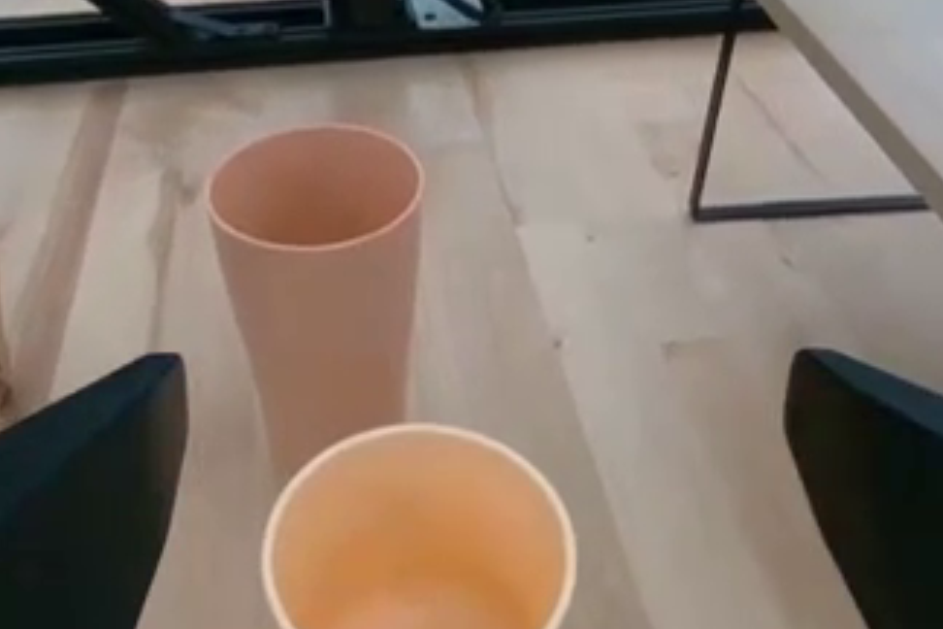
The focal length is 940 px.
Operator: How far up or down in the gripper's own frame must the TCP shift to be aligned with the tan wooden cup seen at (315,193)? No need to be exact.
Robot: 6 cm down
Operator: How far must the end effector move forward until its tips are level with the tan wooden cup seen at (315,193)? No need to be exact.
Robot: 25 cm
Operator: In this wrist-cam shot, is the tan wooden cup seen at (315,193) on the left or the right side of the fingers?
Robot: left
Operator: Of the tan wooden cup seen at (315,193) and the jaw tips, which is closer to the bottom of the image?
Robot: the jaw tips
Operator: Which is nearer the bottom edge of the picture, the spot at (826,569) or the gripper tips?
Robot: the spot at (826,569)
